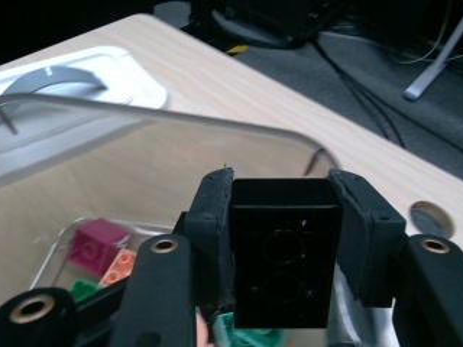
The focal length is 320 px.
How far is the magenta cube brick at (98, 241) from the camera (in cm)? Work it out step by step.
True size ~ 4.1 cm
Edges: (85, 267), (109, 221)
Apparent size = sqrt((109 - 85)**2 + (267 - 221)**2) = 52 px
Depth = focal length * true size / apparent size = 320 * 4.1 / 52 = 25.2 cm
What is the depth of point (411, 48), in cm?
191.1
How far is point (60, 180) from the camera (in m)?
0.319
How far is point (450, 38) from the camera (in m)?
1.626
